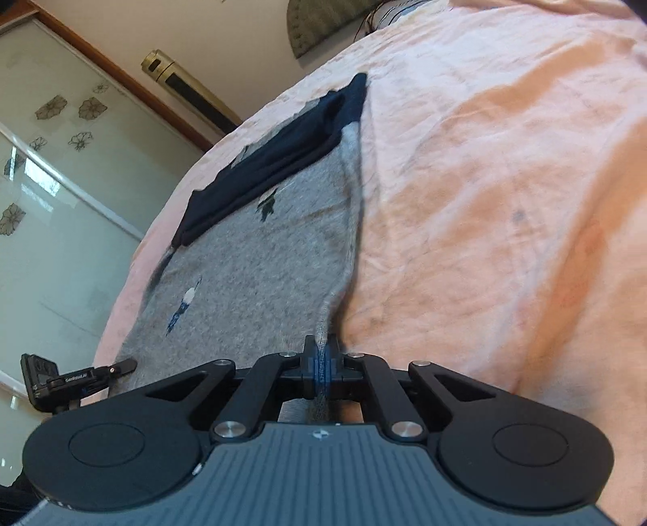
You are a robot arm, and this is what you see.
Measured from the camera, the farther of the point at (221, 32) and the pink sheet @ (506, 202) is the point at (221, 32).
Measured point to point, the pink sheet @ (506, 202) and the point at (149, 219) are one hundred thirty-four centimetres apart.
From the point at (172, 116) to the point at (234, 80) it is forty-three centimetres.
